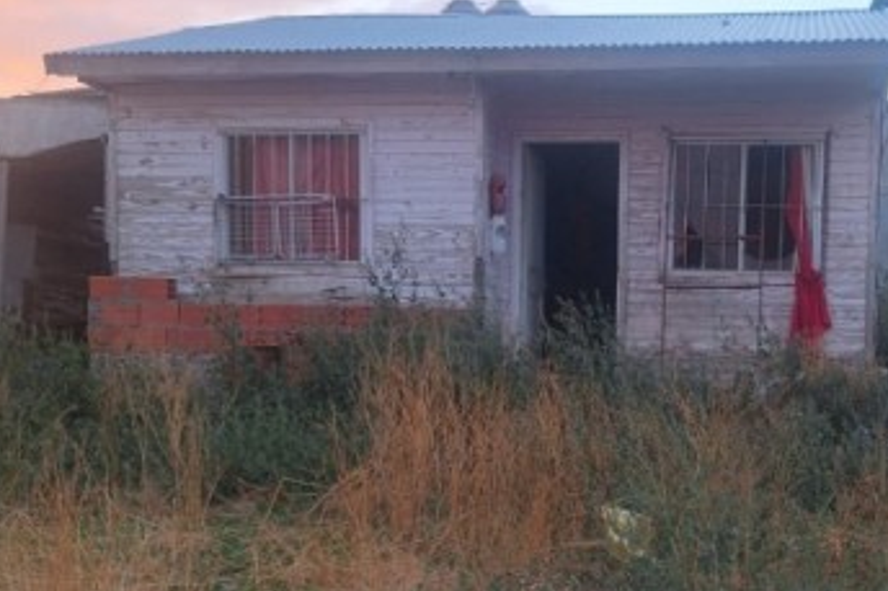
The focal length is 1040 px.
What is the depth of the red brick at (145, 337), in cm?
776.6
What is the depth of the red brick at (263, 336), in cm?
763.3
